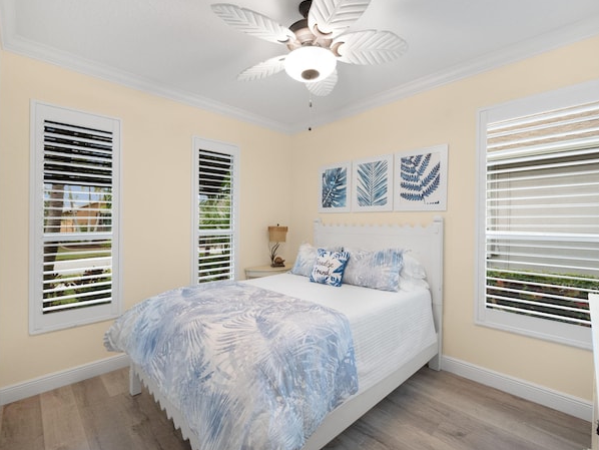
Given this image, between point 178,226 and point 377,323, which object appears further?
point 178,226

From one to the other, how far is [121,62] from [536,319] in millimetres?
3746

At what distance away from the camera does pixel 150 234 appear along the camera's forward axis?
2.94 m

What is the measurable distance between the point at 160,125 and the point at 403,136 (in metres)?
2.35

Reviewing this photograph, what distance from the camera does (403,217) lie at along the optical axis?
9.88 feet

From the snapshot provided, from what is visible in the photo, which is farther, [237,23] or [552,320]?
[552,320]

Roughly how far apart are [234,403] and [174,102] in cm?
282

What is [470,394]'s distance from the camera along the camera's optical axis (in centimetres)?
234

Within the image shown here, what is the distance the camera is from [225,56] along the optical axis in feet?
7.92

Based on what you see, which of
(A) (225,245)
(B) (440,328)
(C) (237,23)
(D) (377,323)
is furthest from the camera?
(A) (225,245)

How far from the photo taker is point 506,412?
212cm

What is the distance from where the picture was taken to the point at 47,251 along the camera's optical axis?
2391mm

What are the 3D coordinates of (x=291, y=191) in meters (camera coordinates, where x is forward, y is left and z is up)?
(4.20, 0.10, 0.45)

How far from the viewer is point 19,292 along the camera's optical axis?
2.29 metres

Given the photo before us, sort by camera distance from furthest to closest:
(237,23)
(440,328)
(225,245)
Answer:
(225,245) > (440,328) > (237,23)

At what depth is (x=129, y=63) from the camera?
2.53 meters

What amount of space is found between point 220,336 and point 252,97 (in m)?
2.51

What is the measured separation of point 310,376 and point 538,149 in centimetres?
224

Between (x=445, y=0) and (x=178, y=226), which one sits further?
(x=178, y=226)

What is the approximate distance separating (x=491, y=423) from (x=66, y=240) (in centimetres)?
331

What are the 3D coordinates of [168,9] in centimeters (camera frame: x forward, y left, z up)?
(189, 80, 133)

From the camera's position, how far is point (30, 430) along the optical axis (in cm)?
196

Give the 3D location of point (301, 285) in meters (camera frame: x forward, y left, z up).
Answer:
(2.74, -0.01, -0.53)
